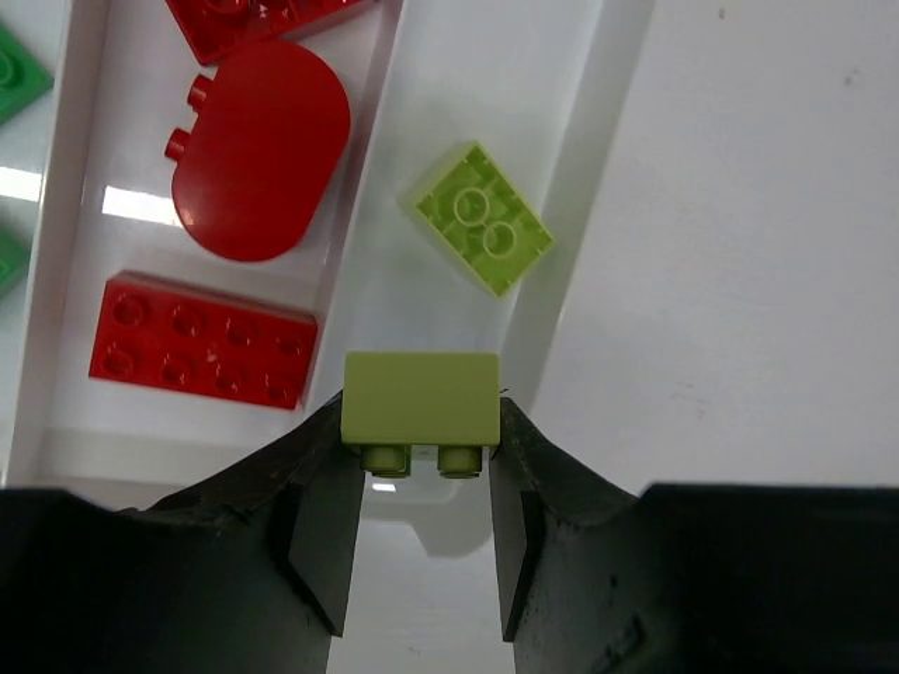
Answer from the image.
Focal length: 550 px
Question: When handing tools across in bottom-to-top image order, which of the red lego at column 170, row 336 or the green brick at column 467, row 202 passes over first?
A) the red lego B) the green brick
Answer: A) the red lego

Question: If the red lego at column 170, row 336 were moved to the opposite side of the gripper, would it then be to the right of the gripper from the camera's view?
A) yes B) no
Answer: A) yes

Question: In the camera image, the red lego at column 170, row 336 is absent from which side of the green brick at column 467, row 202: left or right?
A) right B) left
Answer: A) right

